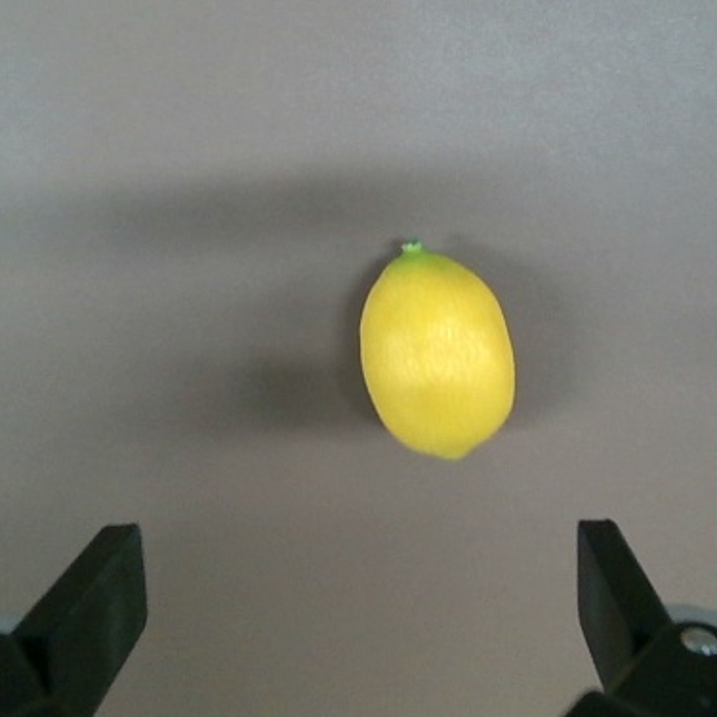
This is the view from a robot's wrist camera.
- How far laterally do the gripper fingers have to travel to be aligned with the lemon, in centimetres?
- 2 centimeters right
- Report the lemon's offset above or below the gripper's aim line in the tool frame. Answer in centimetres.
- 1 centimeter up
